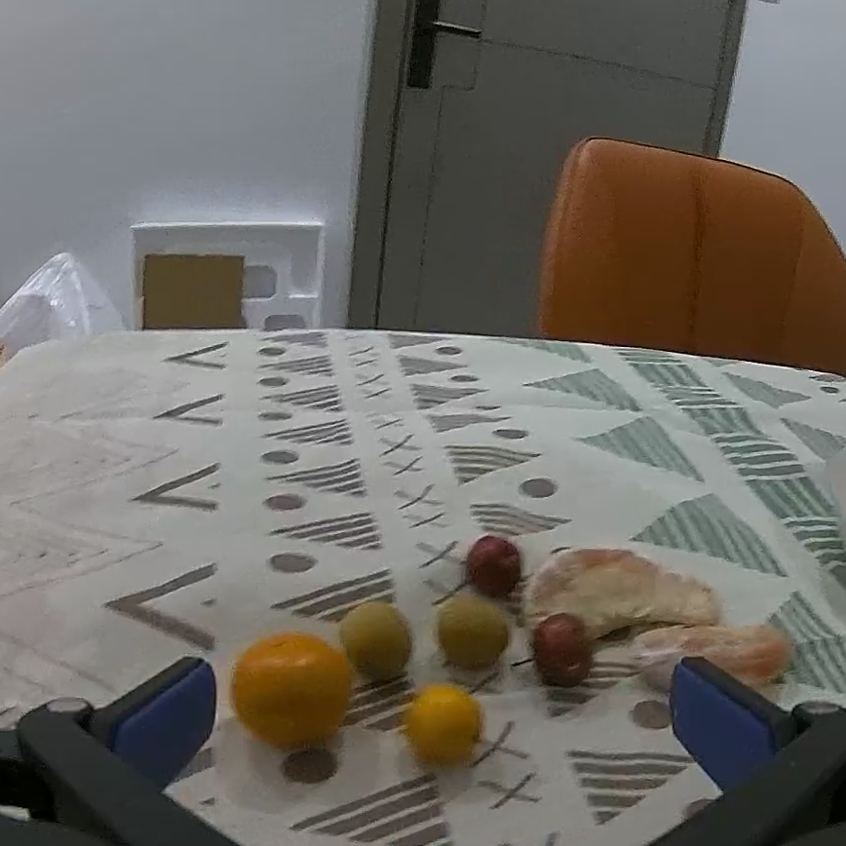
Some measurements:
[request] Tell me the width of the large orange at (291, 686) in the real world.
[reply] Something like 1.5 in.
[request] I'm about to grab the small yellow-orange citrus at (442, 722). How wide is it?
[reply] Maybe 1.0 in.
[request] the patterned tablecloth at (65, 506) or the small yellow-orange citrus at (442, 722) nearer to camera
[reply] The small yellow-orange citrus.
